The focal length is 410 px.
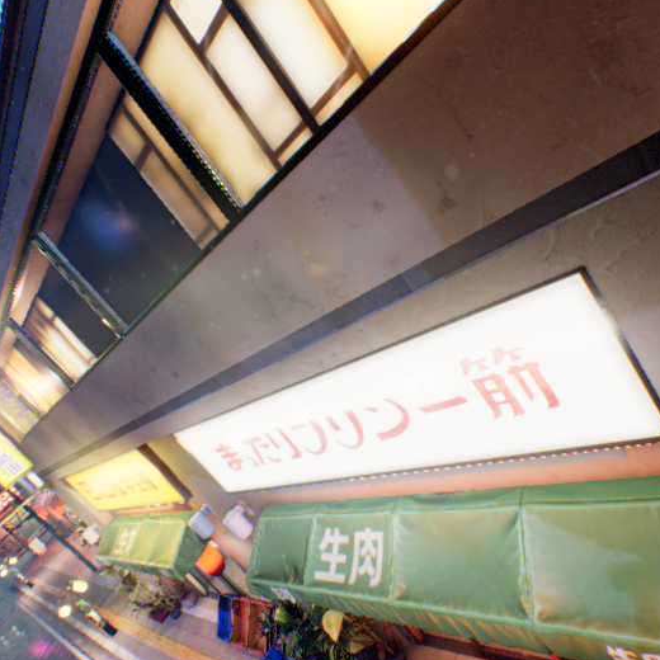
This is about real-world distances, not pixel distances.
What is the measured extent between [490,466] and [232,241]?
3.00 metres

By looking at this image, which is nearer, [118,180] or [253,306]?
[253,306]

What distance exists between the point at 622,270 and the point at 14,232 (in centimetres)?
572

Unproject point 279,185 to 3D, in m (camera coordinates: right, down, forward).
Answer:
(-0.35, -0.95, 2.75)

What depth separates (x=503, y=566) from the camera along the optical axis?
3363mm

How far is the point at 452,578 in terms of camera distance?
3.63m

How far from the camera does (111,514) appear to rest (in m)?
11.0

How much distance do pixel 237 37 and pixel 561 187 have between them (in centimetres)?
243

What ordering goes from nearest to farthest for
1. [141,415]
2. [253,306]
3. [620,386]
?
1. [620,386]
2. [253,306]
3. [141,415]

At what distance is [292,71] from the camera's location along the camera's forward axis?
295cm

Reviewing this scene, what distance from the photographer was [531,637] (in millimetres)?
3010

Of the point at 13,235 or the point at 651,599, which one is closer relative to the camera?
the point at 651,599

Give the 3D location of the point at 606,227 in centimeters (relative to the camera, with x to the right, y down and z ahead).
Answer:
(134, -49, 212)

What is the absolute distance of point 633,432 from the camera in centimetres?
275

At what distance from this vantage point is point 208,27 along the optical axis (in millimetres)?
3023

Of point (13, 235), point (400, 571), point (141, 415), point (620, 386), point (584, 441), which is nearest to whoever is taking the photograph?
point (620, 386)

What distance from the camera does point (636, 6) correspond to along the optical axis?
67.0 inches

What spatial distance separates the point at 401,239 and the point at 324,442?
2.51 metres

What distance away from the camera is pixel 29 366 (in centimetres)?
842

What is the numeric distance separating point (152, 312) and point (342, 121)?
9.16 feet

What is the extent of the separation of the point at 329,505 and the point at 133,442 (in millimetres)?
3541

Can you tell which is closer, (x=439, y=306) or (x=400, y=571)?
(x=439, y=306)

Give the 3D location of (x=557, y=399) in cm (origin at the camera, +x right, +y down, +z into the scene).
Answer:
(153, 48, 285)
